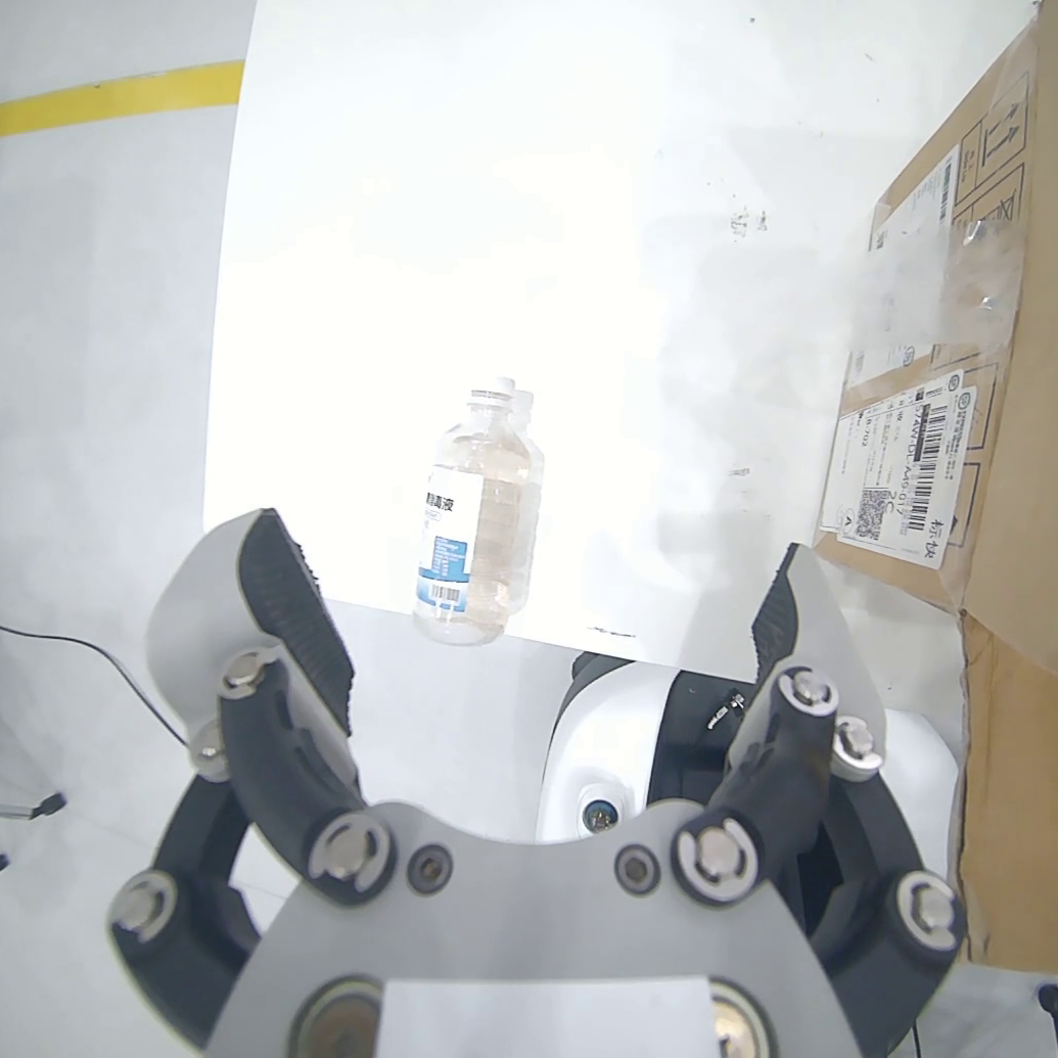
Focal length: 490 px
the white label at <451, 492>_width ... 35 millimetres
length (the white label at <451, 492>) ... 88 millimetres
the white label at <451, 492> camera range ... 312 millimetres
